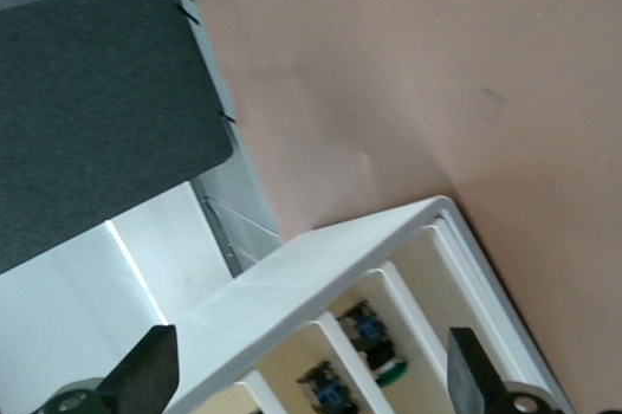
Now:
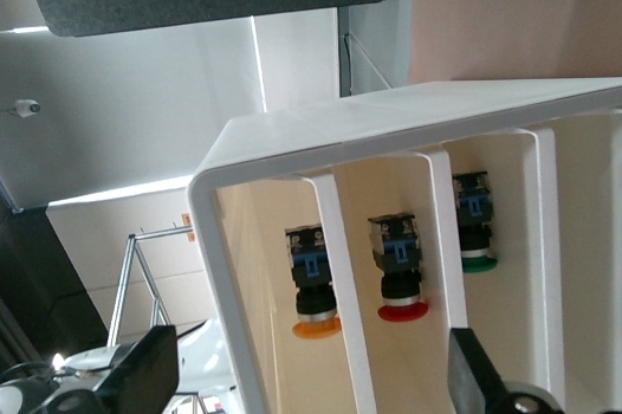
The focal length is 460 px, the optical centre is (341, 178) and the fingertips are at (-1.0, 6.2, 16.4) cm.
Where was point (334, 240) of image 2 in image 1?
out of view
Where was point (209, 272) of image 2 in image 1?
out of view
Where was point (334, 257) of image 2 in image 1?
out of view
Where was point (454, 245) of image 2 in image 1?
[364, 374]
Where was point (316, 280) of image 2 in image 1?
out of view
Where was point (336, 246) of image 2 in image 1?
out of view
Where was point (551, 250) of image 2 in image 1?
[432, 340]
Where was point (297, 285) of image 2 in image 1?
out of view
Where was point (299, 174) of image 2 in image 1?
[230, 381]
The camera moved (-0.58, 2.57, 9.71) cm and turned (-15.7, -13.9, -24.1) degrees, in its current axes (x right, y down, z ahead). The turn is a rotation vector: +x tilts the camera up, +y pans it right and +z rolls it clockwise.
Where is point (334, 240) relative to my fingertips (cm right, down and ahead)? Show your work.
Match in image 1: out of view, so can't triangulate
Depth ~ 25.2 cm
Right of the camera = (x - centre x) * depth / focal length = (334 - 341) * 25.2 / 460 = -0.4 cm
Down from the camera = (y - centre y) * depth / focal length = (240 - 178) * 25.2 / 460 = 3.4 cm
Offset = (right, down, depth) - fingertips = (-0.4, 3.4, 25.2) - (-1.0, 6.2, 16.4) = (0.6, -2.8, 8.8) cm
Is that point where the fingertips would close? no
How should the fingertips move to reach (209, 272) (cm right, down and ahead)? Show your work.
Match in image 1: out of view, so can't triangulate
Depth ~ 24.0 cm
Right of the camera = (x - centre x) * depth / focal length = (209 - 341) * 24.0 / 460 = -6.9 cm
Down from the camera = (y - centre y) * depth / focal length = (272 - 178) * 24.0 / 460 = 4.9 cm
Offset = (right, down, depth) - fingertips = (-6.9, 4.9, 24.0) - (-1.0, 6.2, 16.4) = (-5.9, -1.3, 7.6) cm
Is that point where the fingertips would close? no
